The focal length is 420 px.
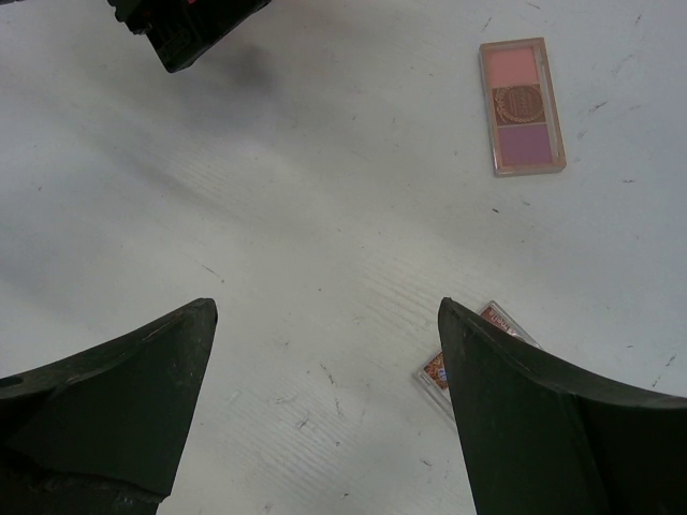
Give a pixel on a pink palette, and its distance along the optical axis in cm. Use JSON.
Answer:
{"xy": [523, 105], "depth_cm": 30.2}

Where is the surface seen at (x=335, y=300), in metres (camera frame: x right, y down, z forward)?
(-0.006, 0.026, 0.293)

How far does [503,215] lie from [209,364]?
0.230m

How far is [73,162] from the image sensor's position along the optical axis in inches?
13.67

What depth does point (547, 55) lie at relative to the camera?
31.5 centimetres

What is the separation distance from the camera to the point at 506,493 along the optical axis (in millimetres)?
90

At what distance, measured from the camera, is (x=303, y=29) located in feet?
1.141

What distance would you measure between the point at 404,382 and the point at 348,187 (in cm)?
14.4

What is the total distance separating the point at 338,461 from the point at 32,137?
1.200ft

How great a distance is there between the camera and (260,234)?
312mm

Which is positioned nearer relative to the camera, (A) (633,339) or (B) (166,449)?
(B) (166,449)

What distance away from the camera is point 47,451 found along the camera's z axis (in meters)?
0.066

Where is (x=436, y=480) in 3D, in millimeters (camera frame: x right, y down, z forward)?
(57, 135, 260)

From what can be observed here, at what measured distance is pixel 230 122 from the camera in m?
0.336

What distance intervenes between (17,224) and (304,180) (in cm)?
24.1

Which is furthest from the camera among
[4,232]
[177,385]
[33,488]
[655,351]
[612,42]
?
[4,232]

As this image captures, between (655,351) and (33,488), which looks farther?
(655,351)

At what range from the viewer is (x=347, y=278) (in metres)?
0.296

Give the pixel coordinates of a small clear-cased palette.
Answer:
(436, 371)
